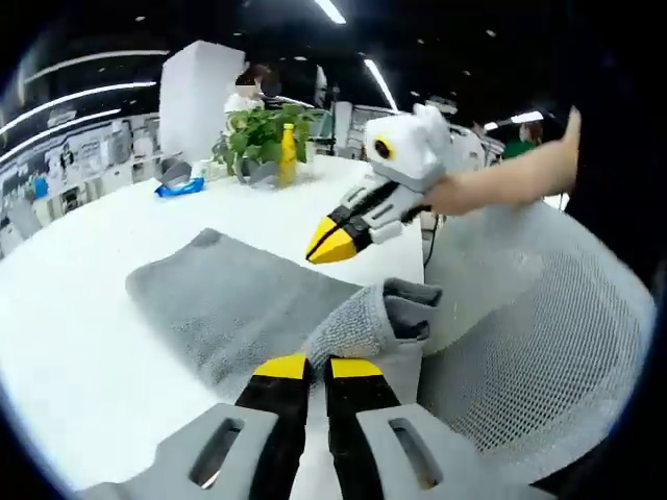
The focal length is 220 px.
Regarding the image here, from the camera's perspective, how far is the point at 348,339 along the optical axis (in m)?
0.09

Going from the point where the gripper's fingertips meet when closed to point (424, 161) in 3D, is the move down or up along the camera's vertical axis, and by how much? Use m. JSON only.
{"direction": "up", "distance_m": 0.133}

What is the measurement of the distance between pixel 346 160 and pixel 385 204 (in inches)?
60.89

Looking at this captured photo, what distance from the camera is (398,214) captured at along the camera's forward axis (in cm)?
20.0

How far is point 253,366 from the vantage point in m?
0.16

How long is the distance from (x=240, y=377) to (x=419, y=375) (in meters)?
0.17

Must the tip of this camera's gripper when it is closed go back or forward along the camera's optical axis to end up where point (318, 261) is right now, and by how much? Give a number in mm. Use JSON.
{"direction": "forward", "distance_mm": 96}

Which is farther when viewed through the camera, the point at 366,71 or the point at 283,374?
the point at 366,71

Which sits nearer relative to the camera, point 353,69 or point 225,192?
point 225,192

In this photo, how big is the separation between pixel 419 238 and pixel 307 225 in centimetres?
24.3

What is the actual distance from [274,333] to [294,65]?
16.510 feet

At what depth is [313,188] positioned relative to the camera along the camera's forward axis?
704 mm

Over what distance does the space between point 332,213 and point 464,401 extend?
0.22m

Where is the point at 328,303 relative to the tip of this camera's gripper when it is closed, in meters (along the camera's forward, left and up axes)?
(0.121, -0.006, -0.007)

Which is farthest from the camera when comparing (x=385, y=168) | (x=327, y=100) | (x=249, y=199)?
(x=327, y=100)

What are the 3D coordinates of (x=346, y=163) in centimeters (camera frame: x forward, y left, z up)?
(145.6, -14.8, 62.8)

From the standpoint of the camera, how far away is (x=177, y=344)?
0.16 meters

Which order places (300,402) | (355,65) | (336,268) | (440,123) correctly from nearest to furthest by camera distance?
1. (300,402)
2. (440,123)
3. (336,268)
4. (355,65)

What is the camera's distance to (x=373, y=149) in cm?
20.6

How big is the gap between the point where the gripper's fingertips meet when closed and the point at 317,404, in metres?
0.07

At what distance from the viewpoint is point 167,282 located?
22.9 centimetres

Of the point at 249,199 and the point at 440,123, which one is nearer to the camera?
the point at 440,123

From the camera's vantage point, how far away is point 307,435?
0.385 feet

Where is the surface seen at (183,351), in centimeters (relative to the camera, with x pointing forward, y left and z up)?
(15.6, 12.9, -9.0)

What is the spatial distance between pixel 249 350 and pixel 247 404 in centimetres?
13.0

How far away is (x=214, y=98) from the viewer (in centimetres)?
243.0

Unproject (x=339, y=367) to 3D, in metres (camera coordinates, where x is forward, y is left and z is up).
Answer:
(0.087, -0.006, -0.050)
